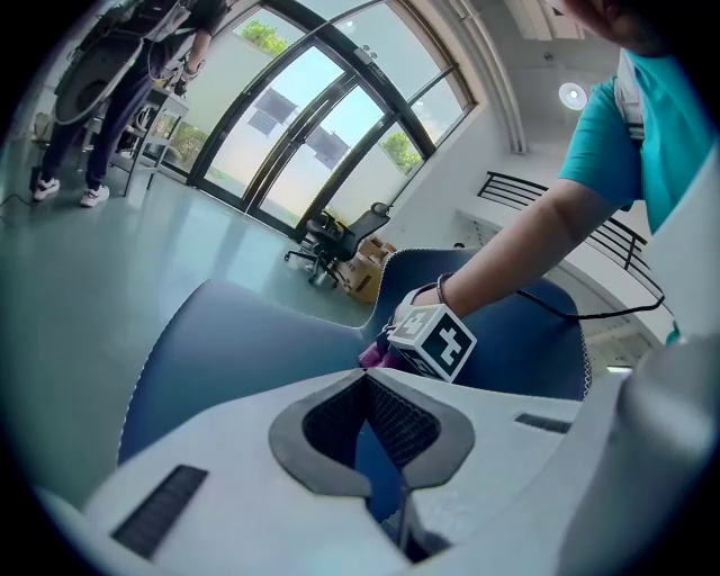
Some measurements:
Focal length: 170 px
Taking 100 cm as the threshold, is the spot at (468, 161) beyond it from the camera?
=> Yes
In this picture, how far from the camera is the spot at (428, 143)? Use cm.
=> 226
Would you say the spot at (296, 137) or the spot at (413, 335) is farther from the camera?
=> spot at (296, 137)
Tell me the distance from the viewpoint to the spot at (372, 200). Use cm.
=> 254
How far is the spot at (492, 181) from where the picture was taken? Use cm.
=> 273
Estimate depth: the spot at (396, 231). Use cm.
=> 273
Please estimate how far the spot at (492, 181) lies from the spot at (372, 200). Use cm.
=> 271
